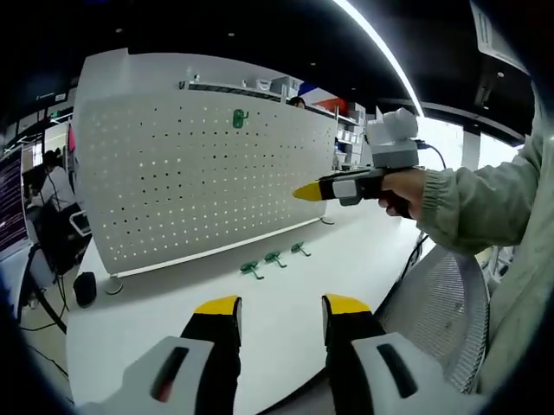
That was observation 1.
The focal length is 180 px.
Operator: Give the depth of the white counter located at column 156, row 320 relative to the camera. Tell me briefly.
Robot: 212 mm, roughly.
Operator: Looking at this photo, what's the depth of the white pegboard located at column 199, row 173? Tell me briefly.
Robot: It's about 343 mm away.
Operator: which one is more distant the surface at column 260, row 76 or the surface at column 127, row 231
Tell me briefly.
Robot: The surface at column 260, row 76 is more distant.
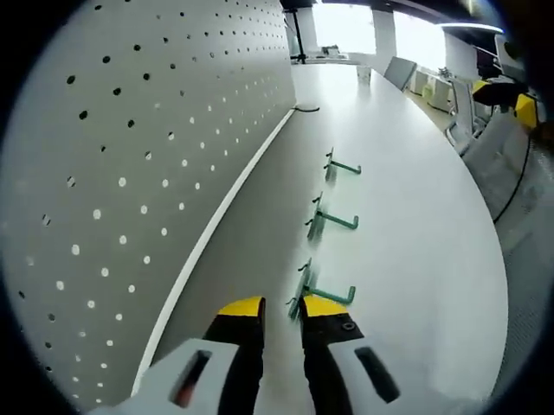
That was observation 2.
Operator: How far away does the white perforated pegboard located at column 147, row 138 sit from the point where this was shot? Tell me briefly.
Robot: 90 mm or so.
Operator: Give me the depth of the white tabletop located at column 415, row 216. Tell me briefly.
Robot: 148 mm.
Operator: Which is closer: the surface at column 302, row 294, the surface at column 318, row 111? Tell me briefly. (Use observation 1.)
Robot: Should be the surface at column 302, row 294.
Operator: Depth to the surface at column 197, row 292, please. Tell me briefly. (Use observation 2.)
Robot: Looks like 133 mm.
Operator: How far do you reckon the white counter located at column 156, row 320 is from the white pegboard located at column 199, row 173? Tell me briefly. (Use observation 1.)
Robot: That's roughly 293 mm.
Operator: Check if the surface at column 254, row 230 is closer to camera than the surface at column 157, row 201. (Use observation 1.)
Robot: nope
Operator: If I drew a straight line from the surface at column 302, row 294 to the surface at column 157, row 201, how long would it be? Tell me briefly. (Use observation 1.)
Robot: Estimated: 338 mm.
